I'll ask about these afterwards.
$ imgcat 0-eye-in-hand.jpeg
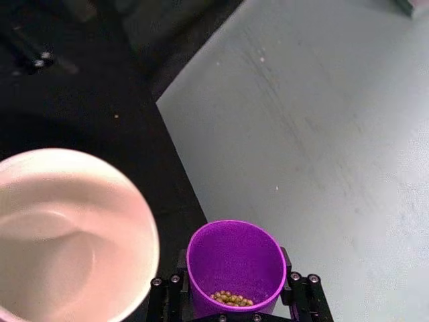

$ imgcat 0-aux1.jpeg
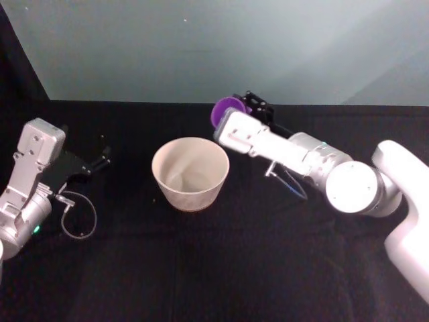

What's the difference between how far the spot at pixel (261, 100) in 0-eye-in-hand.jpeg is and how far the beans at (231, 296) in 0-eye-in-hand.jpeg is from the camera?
With the beans at (231, 296) in 0-eye-in-hand.jpeg set to zero depth, the spot at pixel (261, 100) in 0-eye-in-hand.jpeg sits at 55.9 cm.
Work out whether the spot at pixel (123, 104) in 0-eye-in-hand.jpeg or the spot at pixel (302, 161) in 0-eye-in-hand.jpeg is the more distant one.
Of the spot at pixel (123, 104) in 0-eye-in-hand.jpeg and the spot at pixel (302, 161) in 0-eye-in-hand.jpeg, the one sitting further away is the spot at pixel (302, 161) in 0-eye-in-hand.jpeg.
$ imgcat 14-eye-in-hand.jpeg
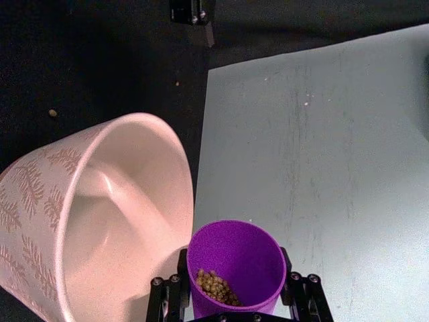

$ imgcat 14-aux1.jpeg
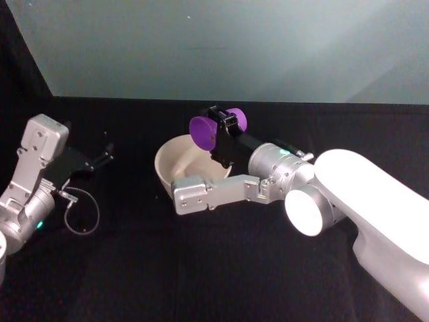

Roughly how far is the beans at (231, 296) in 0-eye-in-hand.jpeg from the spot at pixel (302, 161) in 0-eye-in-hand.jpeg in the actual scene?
As the crow flies, the beans at (231, 296) in 0-eye-in-hand.jpeg to the spot at pixel (302, 161) in 0-eye-in-hand.jpeg is 54.2 cm.
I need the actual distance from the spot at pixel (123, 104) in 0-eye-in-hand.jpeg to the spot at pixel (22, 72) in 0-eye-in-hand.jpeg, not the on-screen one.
A string stretched from the spot at pixel (123, 104) in 0-eye-in-hand.jpeg to the spot at pixel (22, 72) in 0-eye-in-hand.jpeg would measure 14.5 cm.
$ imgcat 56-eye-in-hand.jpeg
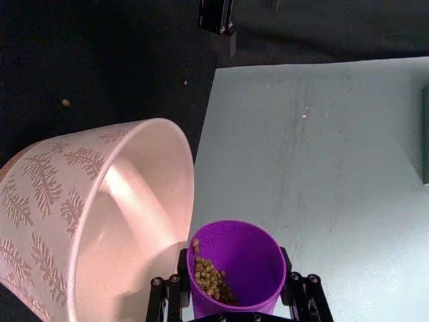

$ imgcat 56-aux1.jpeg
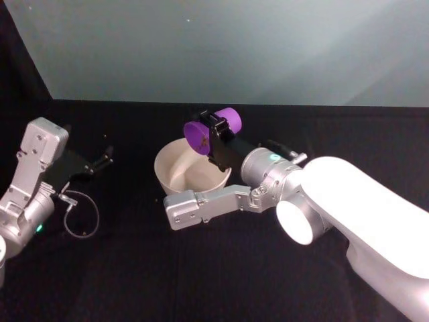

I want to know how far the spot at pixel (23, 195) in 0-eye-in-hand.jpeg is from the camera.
Along the camera's viewing axis, the spot at pixel (23, 195) in 0-eye-in-hand.jpeg is 20.5 cm out.
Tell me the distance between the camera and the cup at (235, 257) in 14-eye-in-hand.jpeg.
In camera coordinates, the cup at (235, 257) in 14-eye-in-hand.jpeg has a depth of 16.4 cm.
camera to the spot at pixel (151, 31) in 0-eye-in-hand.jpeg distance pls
The distance from the camera to the spot at pixel (151, 31) in 0-eye-in-hand.jpeg is 76.6 cm.
